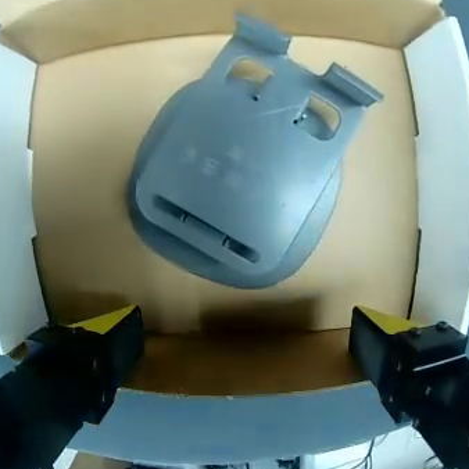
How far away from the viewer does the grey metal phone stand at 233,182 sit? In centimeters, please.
Along the camera's viewing axis, the grey metal phone stand at 233,182 is 10.3 cm out.
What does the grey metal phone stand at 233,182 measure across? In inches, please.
The true width of the grey metal phone stand at 233,182 is 3.3 in.
